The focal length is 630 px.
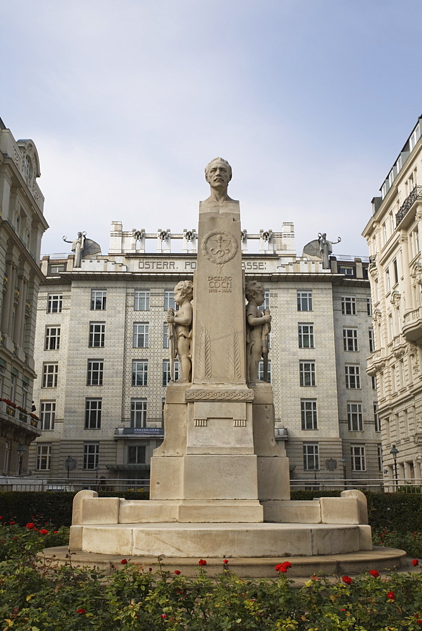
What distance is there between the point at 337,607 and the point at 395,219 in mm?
45449

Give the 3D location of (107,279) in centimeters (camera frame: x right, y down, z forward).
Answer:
(-989, -340, 5969)

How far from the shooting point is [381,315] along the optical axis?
5159 cm

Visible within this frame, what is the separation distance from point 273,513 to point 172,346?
4.03 metres

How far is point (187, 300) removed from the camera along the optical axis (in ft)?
44.5

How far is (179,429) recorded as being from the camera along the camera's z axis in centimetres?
1252

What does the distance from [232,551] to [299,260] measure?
52.6 m

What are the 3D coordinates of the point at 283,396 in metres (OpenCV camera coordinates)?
(6.60, 7.41, 57.19)

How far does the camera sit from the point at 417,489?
20078 millimetres

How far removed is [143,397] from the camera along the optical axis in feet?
187

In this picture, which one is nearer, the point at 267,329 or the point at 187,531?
the point at 187,531

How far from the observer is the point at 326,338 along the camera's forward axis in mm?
58656

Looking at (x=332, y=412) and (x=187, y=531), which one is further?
(x=332, y=412)

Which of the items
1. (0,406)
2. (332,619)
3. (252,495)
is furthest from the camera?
(0,406)

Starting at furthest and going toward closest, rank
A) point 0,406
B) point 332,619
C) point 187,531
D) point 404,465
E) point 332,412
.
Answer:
point 332,412 > point 404,465 > point 0,406 > point 187,531 > point 332,619

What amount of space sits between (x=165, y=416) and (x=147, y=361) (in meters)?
45.8

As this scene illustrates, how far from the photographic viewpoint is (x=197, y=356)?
12.7m

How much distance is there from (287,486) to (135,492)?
1321 centimetres

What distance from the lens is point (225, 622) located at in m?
5.43

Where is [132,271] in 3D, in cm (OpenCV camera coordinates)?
(-747, -423, 5956)

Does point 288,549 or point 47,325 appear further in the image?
point 47,325

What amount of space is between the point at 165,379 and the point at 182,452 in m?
45.7

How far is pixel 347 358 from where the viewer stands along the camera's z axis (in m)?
60.0
